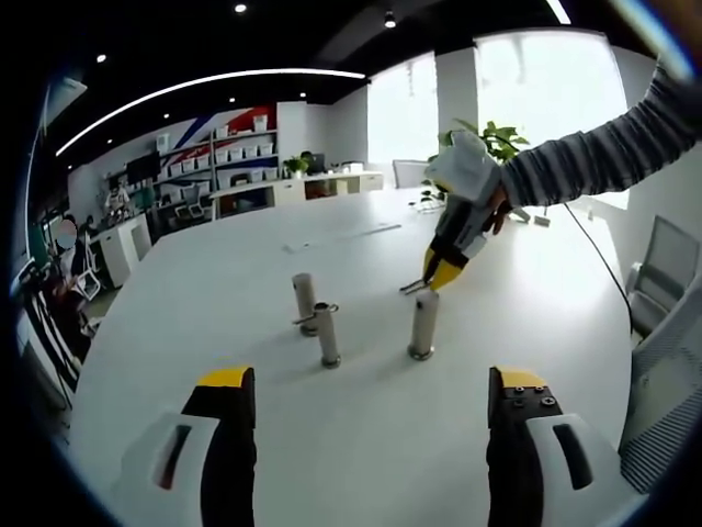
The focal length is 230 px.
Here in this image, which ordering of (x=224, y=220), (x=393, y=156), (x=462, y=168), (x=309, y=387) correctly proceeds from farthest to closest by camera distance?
1. (x=393, y=156)
2. (x=224, y=220)
3. (x=462, y=168)
4. (x=309, y=387)

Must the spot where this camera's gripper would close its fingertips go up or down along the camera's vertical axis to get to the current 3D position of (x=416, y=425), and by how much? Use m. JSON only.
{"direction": "down", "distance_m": 0.058}

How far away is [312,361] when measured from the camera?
0.672ft

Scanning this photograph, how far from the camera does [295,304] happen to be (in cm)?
29.2

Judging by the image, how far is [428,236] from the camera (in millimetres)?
525

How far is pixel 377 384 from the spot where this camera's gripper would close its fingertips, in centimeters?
7.7

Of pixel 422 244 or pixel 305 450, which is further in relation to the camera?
pixel 422 244

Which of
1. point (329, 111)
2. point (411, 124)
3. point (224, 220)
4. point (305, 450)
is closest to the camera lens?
point (305, 450)

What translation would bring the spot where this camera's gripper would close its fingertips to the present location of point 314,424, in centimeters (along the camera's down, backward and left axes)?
(5.9, -2.9, 4.3)

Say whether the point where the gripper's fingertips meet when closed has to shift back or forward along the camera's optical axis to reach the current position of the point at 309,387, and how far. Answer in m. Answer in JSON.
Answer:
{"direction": "forward", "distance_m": 0.062}

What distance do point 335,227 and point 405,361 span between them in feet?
1.50

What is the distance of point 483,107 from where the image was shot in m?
2.00

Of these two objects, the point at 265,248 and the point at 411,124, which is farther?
the point at 411,124

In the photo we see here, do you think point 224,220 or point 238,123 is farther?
point 238,123

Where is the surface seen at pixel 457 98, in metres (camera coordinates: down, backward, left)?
(-2.099, -2.140, -1.128)

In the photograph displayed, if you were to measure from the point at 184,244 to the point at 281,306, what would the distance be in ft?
1.80

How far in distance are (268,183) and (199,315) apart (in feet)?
9.55

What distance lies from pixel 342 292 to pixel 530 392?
0.27m

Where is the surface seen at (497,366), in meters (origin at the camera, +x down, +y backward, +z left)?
(0.094, -0.185, -0.126)

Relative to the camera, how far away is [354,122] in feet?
14.12

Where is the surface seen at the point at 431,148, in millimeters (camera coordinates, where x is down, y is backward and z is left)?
(-1746, -2983, -950)

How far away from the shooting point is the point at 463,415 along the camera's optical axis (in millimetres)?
145

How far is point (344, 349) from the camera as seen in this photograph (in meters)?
0.22

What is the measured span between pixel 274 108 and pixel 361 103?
82.09 inches

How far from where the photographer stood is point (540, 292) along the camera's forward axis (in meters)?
0.29

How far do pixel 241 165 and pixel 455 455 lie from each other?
212.17 inches

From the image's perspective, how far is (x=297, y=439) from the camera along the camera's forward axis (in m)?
0.13
